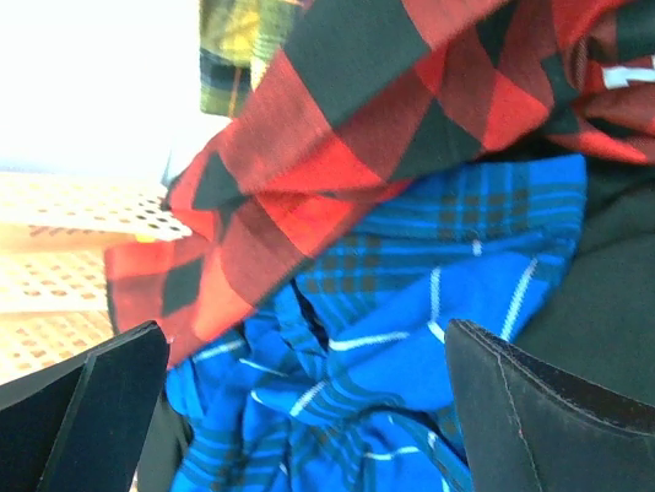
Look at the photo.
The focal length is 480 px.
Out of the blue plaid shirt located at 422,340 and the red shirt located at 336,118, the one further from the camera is the blue plaid shirt.
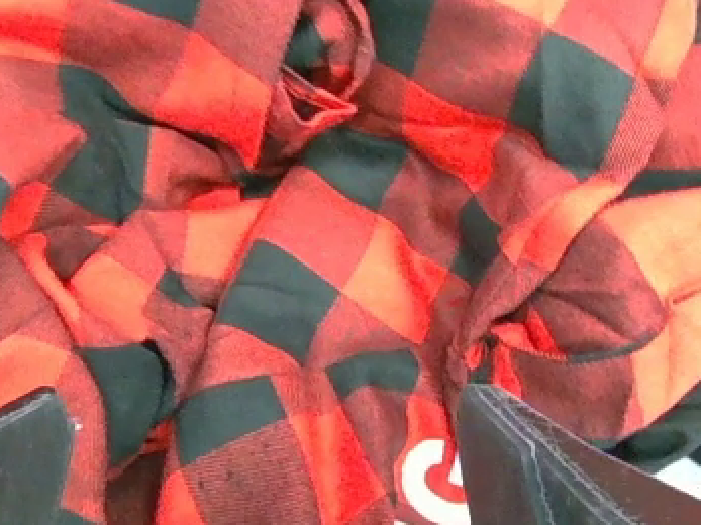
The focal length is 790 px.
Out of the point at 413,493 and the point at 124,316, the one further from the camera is the point at 413,493.
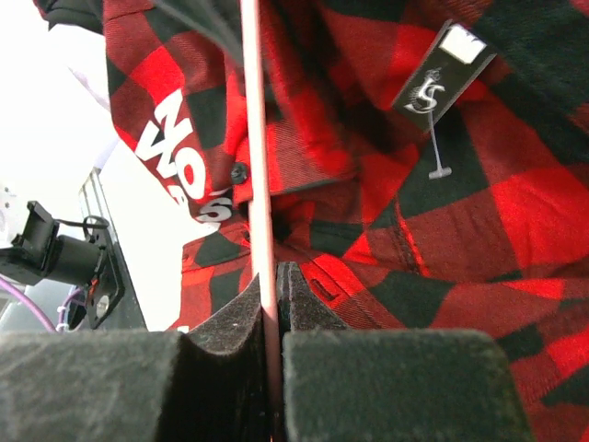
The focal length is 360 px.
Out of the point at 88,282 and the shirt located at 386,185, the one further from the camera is the point at 88,282.
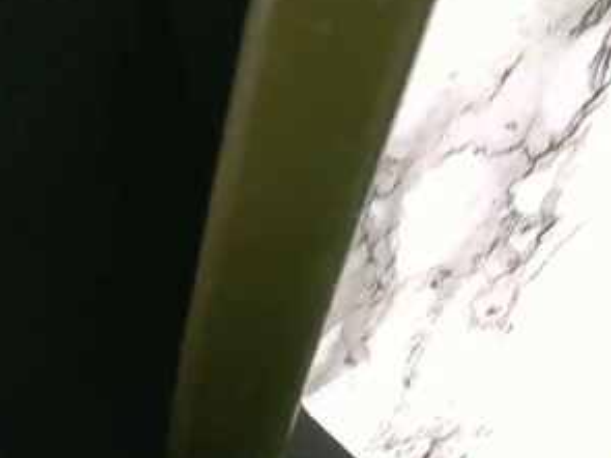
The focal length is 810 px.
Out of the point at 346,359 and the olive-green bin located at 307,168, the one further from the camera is the point at 346,359.
